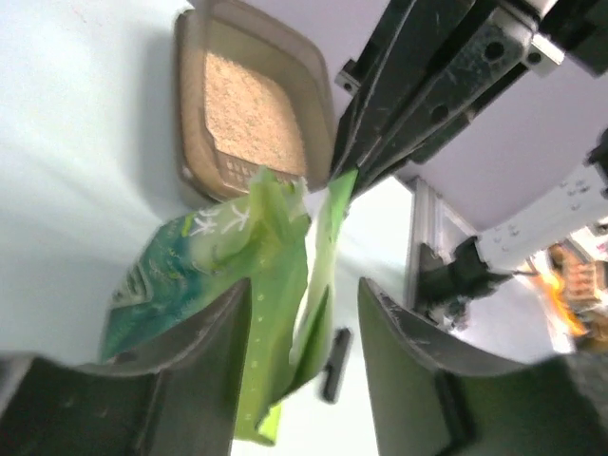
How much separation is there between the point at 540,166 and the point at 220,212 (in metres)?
0.75

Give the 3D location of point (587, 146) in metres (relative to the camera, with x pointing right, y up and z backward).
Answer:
(0.546, 0.164, -0.716)

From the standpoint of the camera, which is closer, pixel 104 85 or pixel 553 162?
pixel 104 85

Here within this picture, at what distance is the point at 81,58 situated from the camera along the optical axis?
0.46 metres

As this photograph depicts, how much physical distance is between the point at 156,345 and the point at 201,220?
21.3cm

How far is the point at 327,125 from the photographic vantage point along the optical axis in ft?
1.93

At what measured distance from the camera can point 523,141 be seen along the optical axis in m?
0.74

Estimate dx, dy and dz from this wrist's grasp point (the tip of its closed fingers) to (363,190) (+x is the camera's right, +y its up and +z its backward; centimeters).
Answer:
(3.1, 3.9, -4.4)

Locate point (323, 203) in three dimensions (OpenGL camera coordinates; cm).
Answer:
(0.8, 1.3, -17.5)

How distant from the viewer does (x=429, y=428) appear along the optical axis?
0.06 m

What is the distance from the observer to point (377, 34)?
18.8cm

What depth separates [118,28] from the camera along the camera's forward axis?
51.7 centimetres

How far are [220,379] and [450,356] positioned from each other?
6.0 cm

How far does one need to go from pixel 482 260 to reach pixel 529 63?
44.7 cm

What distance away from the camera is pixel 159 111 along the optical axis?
1.618 feet

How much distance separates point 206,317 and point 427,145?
6.79 inches

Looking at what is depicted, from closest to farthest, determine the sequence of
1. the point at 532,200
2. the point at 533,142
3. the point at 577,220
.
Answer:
the point at 577,220 → the point at 533,142 → the point at 532,200

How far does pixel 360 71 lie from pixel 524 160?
69.4 centimetres

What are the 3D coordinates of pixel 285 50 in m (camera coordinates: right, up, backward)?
(-0.037, 0.305, -0.625)

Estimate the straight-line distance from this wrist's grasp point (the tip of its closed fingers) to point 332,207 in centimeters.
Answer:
3.7

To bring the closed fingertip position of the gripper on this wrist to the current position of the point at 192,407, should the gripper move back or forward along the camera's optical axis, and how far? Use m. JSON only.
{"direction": "back", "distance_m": 0.075}

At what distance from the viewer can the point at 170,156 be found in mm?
472

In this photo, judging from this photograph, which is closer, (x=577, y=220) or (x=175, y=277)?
(x=175, y=277)

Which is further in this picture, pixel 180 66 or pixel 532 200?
pixel 532 200

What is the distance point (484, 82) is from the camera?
162 millimetres

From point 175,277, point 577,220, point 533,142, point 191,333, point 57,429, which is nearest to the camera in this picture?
point 57,429

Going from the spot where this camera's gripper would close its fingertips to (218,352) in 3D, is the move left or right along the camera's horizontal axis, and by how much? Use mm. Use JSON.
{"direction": "left", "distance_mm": 21}
